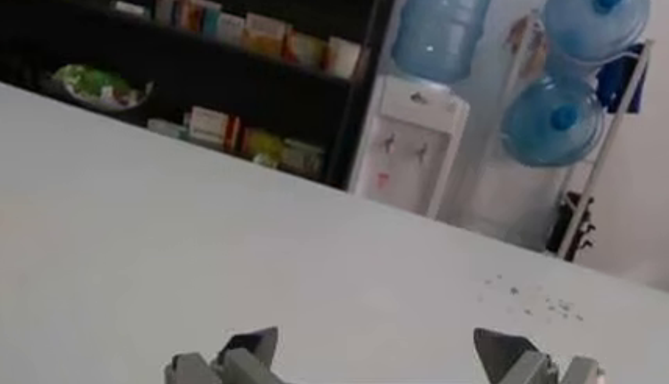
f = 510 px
Please compare the spot at pixel (x=596, y=169) and the spot at pixel (x=241, y=139) and say which is nearer to the camera. Return JSON.
=> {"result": "spot at pixel (x=596, y=169)"}
Please compare the spot at pixel (x=264, y=314) and the spot at pixel (x=613, y=63) and say which is nearer to the camera. Return JSON.
=> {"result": "spot at pixel (x=264, y=314)"}
Please compare the spot at pixel (x=626, y=361) and the spot at pixel (x=527, y=49) and say which is nearer to the camera. Return JSON.
=> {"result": "spot at pixel (x=626, y=361)"}
Distance of the spot at pixel (x=175, y=131) relative to the spot at pixel (x=264, y=314) in feet? Return JSON.
=> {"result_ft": 5.5}
Let me know the depth of the spot at pixel (x=175, y=131). Give it in feet. Return JSON.
=> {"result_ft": 6.3}
